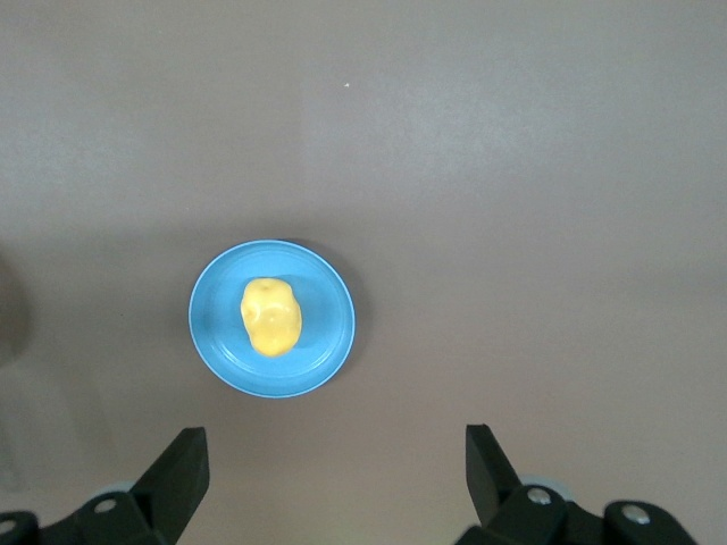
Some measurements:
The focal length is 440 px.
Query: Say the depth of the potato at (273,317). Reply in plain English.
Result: Approximately 49 centimeters.
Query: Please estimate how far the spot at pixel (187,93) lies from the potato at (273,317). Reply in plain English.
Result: Somewhere around 27 centimeters.
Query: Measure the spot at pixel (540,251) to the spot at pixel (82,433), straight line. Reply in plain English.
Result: Best guess: 64 centimeters.
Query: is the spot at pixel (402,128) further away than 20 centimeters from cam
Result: Yes.
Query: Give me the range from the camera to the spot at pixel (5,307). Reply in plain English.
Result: Estimated at 54 centimeters.
